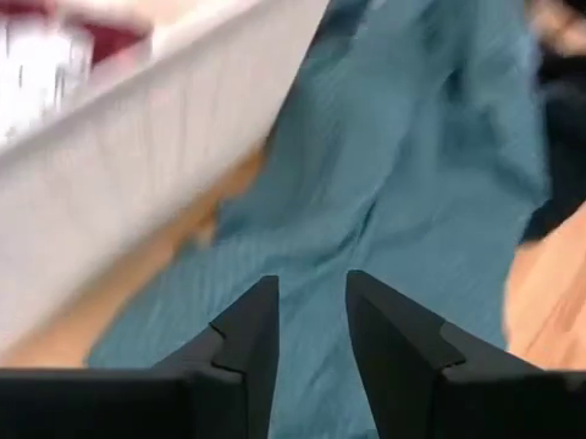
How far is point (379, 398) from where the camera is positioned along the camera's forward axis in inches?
3.26

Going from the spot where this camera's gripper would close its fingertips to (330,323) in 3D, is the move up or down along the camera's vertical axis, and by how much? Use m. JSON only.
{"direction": "down", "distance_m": 0.060}

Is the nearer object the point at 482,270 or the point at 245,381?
the point at 245,381

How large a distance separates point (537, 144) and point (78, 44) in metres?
0.459

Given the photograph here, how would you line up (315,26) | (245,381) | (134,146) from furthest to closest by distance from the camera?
(315,26)
(134,146)
(245,381)

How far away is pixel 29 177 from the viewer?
0.543 ft

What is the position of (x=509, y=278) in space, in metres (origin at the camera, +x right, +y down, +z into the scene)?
(0.225, 0.062, 0.421)

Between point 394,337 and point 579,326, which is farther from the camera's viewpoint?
point 579,326

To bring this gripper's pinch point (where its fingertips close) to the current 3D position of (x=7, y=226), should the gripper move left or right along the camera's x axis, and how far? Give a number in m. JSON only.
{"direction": "left", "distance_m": 0.140}

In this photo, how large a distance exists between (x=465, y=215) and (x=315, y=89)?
0.196 meters

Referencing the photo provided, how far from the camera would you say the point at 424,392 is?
0.206 ft

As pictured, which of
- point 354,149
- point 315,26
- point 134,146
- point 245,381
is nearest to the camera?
point 245,381

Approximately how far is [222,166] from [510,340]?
33.0cm

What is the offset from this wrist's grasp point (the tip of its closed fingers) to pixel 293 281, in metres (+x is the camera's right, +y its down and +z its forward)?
(-0.005, 0.030, 0.211)

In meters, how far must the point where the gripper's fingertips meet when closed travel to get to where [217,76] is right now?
0.168

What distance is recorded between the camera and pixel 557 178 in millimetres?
474

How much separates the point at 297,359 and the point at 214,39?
0.222 metres

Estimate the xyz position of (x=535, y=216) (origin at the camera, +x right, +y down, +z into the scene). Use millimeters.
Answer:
(268, -3, 449)

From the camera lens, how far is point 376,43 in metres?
0.424

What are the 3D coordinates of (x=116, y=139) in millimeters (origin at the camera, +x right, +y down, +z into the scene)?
(-90, -41, 196)

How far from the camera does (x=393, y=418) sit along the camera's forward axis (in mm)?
75

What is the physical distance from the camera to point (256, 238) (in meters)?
0.356

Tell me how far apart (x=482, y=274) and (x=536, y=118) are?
0.197 meters

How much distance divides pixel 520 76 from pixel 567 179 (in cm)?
13.8

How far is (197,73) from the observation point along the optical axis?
0.694 feet

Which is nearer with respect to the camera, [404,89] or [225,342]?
[225,342]

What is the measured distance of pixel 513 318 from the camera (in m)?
0.404
